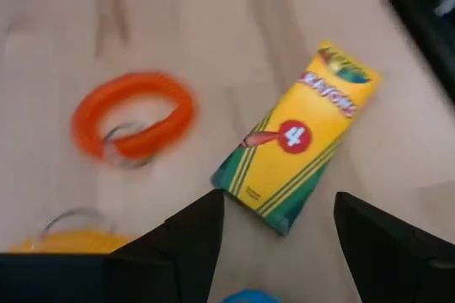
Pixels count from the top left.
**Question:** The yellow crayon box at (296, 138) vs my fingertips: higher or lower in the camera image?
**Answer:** higher

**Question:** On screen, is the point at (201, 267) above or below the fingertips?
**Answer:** below

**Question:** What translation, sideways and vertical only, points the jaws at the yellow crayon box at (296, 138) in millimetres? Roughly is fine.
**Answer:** right: 9 millimetres / up: 21 millimetres

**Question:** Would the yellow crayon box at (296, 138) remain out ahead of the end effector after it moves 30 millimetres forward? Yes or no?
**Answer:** no

